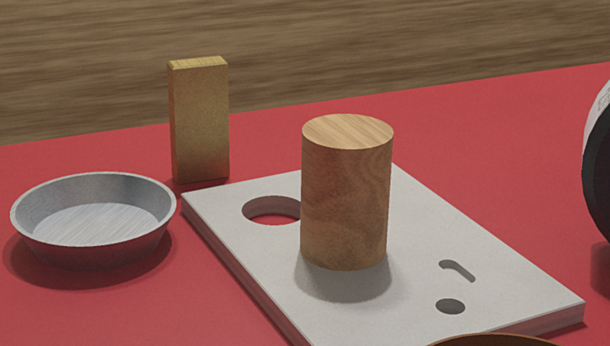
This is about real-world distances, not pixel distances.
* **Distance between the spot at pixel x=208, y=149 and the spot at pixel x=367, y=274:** 10.9 cm
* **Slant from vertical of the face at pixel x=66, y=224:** 90 deg
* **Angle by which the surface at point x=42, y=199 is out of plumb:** 25 deg
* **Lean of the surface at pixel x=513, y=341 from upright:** 3 deg
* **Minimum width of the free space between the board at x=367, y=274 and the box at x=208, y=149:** 2.0 cm
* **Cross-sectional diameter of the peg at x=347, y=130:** 3.1 cm
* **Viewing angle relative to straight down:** 65 deg
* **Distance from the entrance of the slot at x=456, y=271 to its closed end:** 0.3 cm
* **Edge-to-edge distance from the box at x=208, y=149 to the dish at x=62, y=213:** 2.3 cm
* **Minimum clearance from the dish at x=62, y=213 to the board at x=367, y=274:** 0.9 cm
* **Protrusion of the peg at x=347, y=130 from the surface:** 4.6 cm
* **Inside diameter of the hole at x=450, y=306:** 1.0 cm
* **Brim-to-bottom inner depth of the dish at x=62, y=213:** 1.1 cm
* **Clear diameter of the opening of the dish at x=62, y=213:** 5.8 cm
